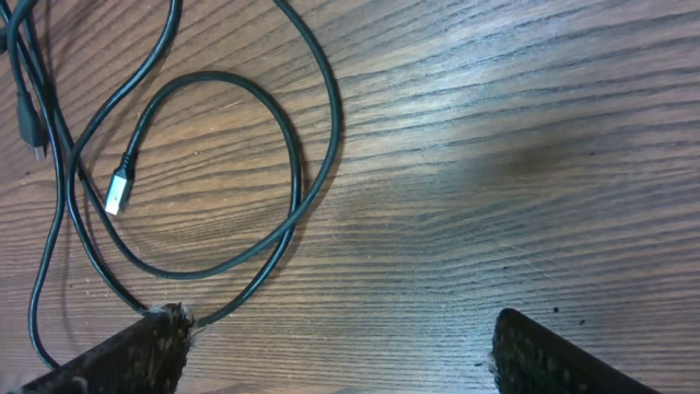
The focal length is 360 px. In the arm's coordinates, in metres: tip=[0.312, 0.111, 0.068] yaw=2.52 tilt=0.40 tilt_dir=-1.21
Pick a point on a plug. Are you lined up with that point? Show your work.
Plug: at (33, 131)
Where the gripper would land: (402, 236)
Error right in the picture ≈ -0.251 m
Error up in the picture ≈ 0.047 m
Picture right, in the arm's axes = (cos(yaw), sin(yaw)) = (cos(2.52), sin(2.52)) = (-0.813, 0.582)
Picture up, in the arm's axes = (-sin(yaw), cos(yaw)) = (-0.582, -0.813)
Move = error right * picture right + error up * picture up = -0.251 * (-0.813, 0.582) + 0.047 * (-0.582, -0.813) = (0.177, -0.184) m
Target = tip + move = (0.312, 0.111) + (0.177, -0.184) = (0.489, -0.073) m
Length of the move = sqrt(0.177^2 + (-0.184)^2) = 0.255 m
Lined up (within 0.02 m)? 0.255 >= 0.02, so no
